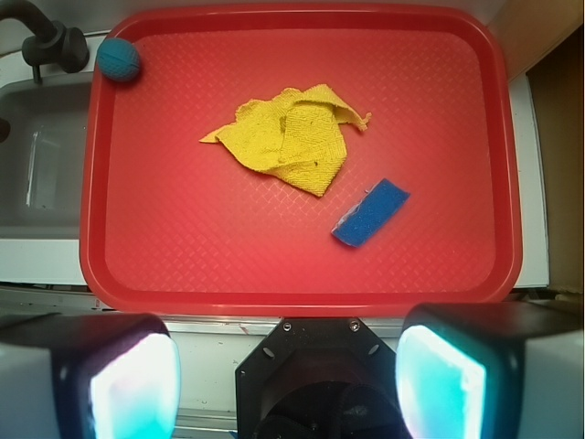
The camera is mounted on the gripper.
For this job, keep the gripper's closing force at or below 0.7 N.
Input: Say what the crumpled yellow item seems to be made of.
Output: It seems to be made of textured fabric.
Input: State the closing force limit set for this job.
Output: The closing force limit is 0.7 N.
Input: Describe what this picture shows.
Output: A robot's gripper is above a red tray holding a crumpled yellow cloth and a blue rectangular piece, with a teal ball at the tray's upper-left corner and a sink with a dark faucet to the left.
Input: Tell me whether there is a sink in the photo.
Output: Yes, there is a grey sink at the left side of the photo.
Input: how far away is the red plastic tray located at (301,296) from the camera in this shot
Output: 29.5 cm.
